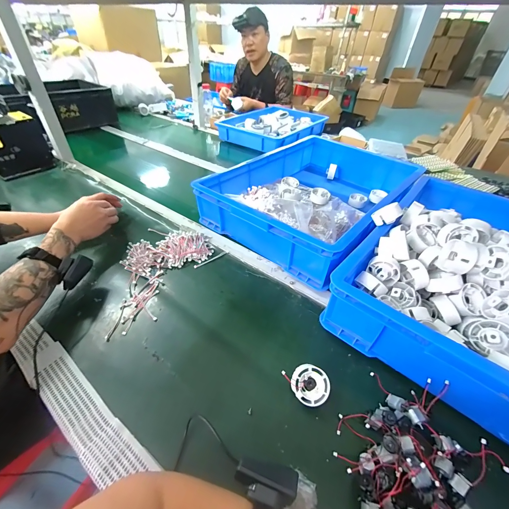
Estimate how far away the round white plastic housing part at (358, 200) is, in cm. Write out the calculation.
Edges: (349, 196), (365, 204)
Physical span ≈ 6.0 cm
Apparent span = √((365 − 349)² + (204 − 196)²) = 18 px
Focal length ≈ 250 px
Depth = focal length × physical span / apparent span = 250 × 6.0 / 18 = 83.3 cm
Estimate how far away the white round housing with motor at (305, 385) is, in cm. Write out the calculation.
Edges: (299, 365), (322, 404)
Physical span ≈ 7.1 cm
Apparent span = √((322 − 299)² + (404 − 365)²) = 45 px
Depth = focal length × physical span / apparent span = 250 × 7.1 / 45 = 39.4 cm
